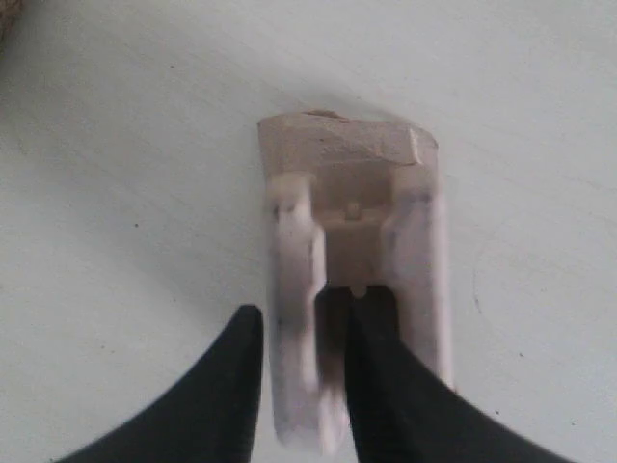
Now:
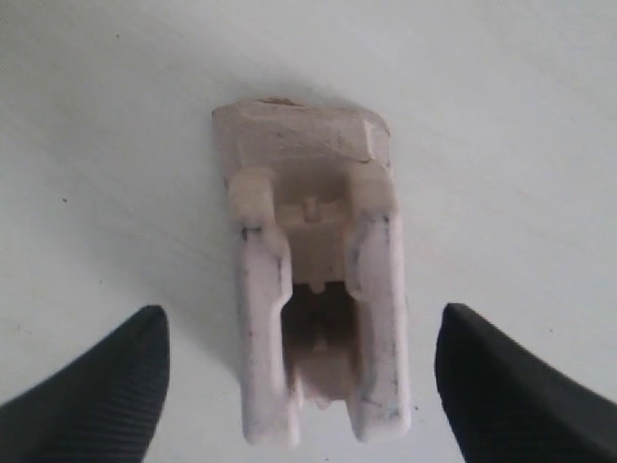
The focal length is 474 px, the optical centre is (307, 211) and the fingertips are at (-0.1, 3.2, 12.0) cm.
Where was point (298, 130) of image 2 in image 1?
[341, 136]
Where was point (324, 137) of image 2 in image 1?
[367, 142]
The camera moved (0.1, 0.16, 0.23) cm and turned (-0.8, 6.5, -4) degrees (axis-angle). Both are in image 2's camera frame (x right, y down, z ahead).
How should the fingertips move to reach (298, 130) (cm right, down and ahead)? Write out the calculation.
In image 1: (341, 136)
Lens distortion: small
Without the rotation = (341, 136) rotated by (0.8, -6.5, 4) degrees = (293, 130)
Disparity in x = 293 − 298 = -5 px, too small to triangulate
Estimated depth ≈ 16.2 cm
Right of the camera = (x − centre x) × depth ÷ focal length = (298 − 307) × 16.2 ÷ 474 = -0.3 cm
Down from the camera = (y − centre y) × depth ÷ focal length = (130 − 211) × 16.2 ÷ 474 = -2.8 cm
From the fingertips = (right, down, depth) − fingertips = (-0.3, -2.8, 16.2) − (-0.1, 3.2, 12.0) = (-0.2, -6.0, 4.2) cm
Would closing now pinch that exact spot? no
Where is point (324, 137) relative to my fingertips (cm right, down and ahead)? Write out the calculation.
In image 1: (367, 142)
Lens distortion: small
Without the rotation = (367, 142) rotated by (0.8, -6.5, 4) degrees = (318, 138)
Disparity in x = 318 − 324 = -6 px, too small to triangulate
Estimated depth ≈ 16.1 cm
Right of the camera = (x − centre x) × depth ÷ focal length = (324 − 307) × 16.1 ÷ 474 = 0.6 cm
Down from the camera = (y − centre y) × depth ÷ focal length = (137 − 211) × 16.1 ÷ 474 = -2.5 cm
From the fingertips = (right, down, depth) − fingertips = (0.6, -2.5, 16.1) − (-0.1, 3.2, 12.0) = (0.7, -5.7, 4.1) cm
Would closing now pinch that exact spot? no
